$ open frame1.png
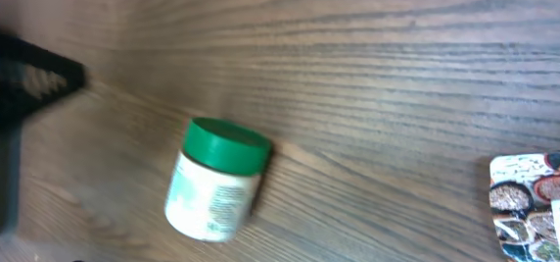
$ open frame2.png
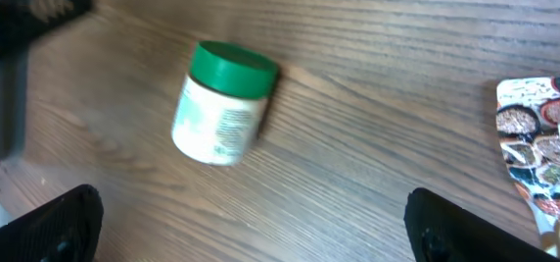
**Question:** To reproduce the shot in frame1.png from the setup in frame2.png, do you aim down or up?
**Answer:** up

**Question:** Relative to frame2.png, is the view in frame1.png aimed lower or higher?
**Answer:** higher

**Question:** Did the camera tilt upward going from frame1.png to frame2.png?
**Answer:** no

